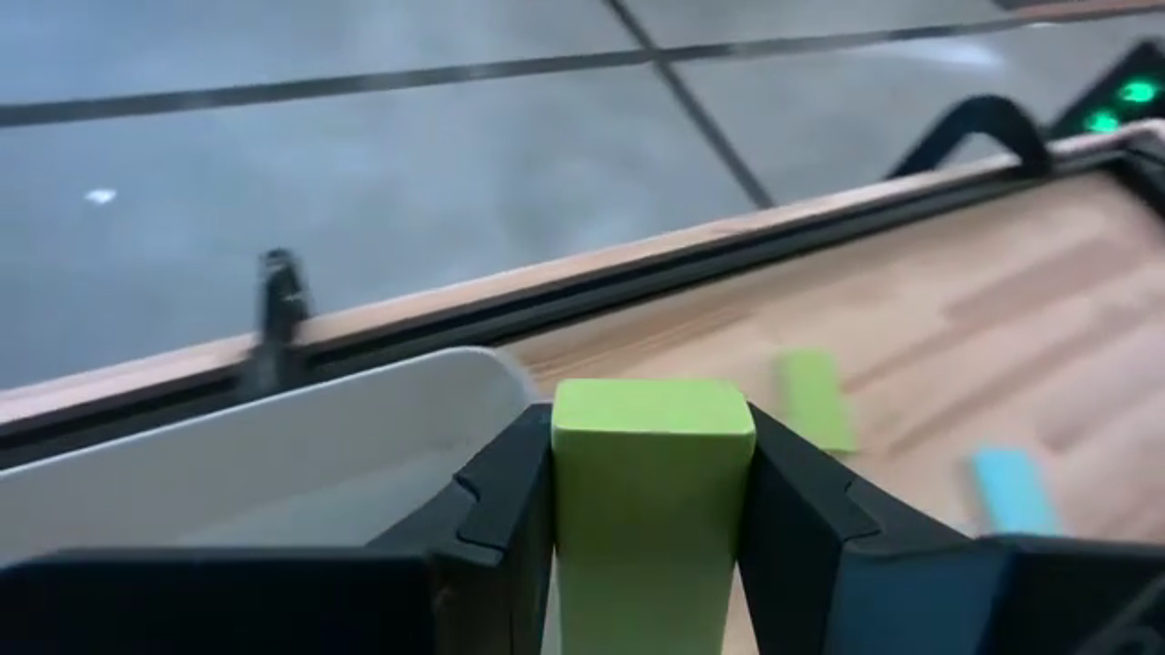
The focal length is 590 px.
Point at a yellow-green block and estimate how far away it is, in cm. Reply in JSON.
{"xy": [814, 408], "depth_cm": 32.3}
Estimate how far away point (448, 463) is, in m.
0.274
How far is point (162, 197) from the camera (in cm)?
129.1
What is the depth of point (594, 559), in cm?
9.5
